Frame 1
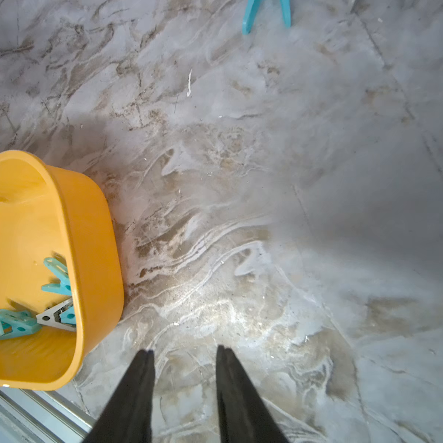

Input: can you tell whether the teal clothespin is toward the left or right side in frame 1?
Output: Left
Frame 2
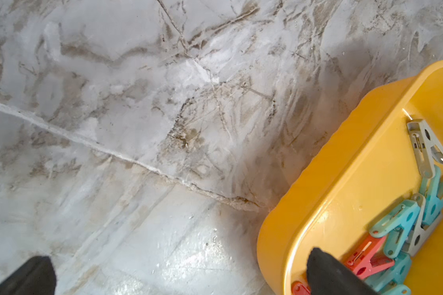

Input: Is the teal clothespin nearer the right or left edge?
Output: Right
